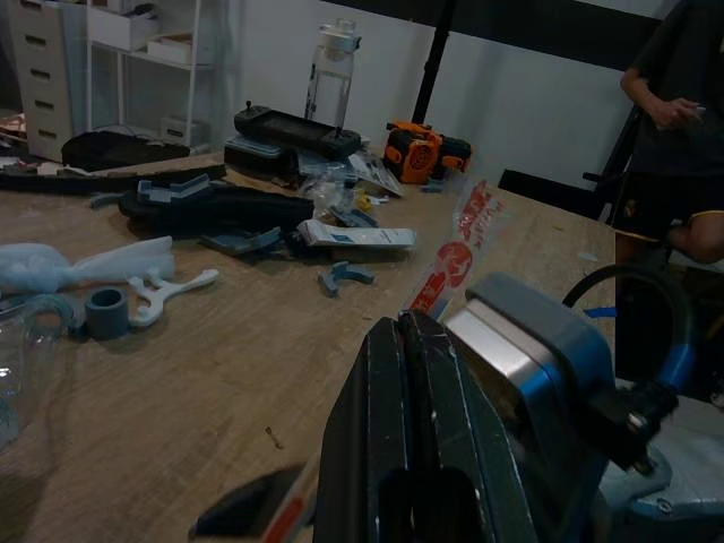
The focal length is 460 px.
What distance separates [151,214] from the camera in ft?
1.530

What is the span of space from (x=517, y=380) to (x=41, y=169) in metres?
0.603

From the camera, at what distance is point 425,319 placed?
9.7 cm

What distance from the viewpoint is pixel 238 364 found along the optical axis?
344mm

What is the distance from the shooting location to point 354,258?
1.770 ft

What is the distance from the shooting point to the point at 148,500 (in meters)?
0.239

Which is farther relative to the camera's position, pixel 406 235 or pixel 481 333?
pixel 406 235

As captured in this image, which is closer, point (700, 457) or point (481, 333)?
point (481, 333)

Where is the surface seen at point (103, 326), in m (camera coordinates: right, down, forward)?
(-0.190, 0.040, 0.328)

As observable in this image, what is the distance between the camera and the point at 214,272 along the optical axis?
17.14 inches

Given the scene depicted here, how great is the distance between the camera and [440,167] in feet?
2.933

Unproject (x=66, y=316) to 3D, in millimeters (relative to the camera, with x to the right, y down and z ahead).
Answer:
(-214, 32, 324)

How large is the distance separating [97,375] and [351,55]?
2.260 ft

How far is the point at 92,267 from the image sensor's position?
14.97 inches

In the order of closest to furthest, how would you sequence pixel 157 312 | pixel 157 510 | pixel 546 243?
pixel 157 510 → pixel 157 312 → pixel 546 243

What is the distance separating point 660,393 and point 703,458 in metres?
0.125

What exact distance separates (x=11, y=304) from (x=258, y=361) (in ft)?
0.588

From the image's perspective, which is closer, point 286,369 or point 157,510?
point 157,510

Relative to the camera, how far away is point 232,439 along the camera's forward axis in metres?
0.284

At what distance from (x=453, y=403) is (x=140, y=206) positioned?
47.7cm

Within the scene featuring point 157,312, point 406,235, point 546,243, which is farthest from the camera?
point 546,243

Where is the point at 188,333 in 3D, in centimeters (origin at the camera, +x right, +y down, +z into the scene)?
(-14.3, 4.9, 36.3)

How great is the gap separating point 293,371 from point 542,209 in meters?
0.738
